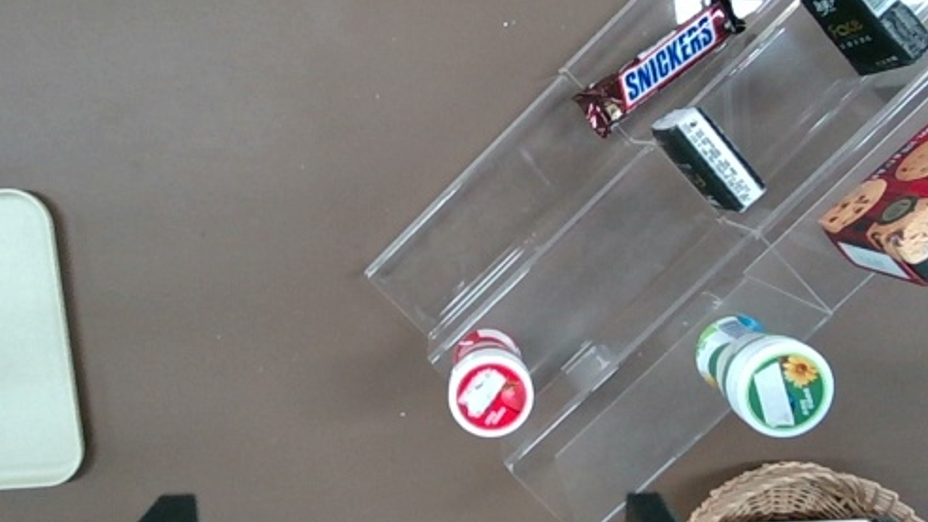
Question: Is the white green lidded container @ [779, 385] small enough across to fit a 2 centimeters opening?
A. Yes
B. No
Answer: B. No

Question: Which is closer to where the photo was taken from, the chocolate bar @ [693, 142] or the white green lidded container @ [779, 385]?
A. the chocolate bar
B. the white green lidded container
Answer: B. the white green lidded container

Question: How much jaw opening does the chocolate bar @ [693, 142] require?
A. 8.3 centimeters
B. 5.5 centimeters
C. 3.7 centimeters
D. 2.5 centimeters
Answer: C. 3.7 centimeters

